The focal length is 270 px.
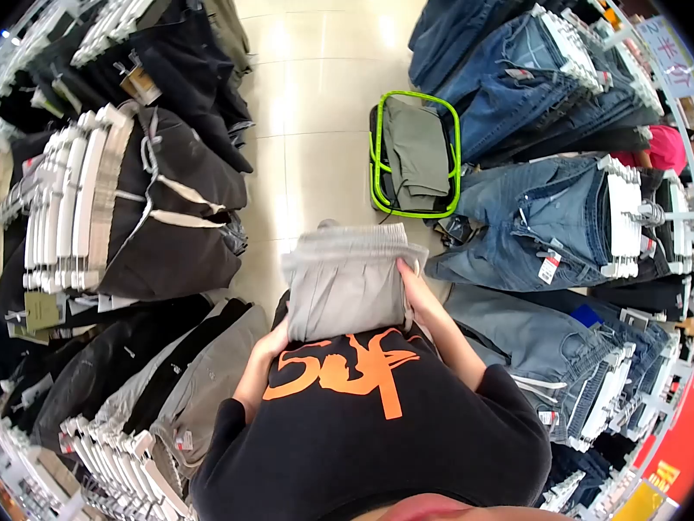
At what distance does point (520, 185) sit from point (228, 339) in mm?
1074

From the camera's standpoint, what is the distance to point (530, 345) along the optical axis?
68.3 centimetres

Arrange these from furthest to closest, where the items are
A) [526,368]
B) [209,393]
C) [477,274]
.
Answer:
[477,274]
[526,368]
[209,393]

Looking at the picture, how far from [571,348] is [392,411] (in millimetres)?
686

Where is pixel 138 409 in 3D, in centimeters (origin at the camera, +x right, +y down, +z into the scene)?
(-44.0, 31.0, 36.5)

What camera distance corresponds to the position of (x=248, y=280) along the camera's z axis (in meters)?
1.37

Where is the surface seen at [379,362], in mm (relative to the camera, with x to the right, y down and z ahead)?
(41, 125, 312)

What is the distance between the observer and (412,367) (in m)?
0.28

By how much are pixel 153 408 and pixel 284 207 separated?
3.819 feet

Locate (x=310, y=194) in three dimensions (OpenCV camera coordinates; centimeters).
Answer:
(-19.8, -35.6, 140.7)

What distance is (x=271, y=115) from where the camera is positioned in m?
1.35

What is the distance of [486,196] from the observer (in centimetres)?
86.4

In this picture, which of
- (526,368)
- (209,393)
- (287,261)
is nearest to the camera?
(287,261)

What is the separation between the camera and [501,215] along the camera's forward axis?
0.79 m

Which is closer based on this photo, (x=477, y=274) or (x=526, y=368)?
(x=526, y=368)

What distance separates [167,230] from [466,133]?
3.594 feet

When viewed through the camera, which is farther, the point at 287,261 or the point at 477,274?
the point at 477,274

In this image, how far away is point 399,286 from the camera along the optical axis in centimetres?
41.5

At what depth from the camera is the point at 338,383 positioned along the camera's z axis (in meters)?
0.27

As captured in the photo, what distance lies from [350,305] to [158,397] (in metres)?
0.48

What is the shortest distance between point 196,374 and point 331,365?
429mm

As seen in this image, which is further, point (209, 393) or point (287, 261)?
point (209, 393)

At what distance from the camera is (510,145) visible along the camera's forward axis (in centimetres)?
86.6
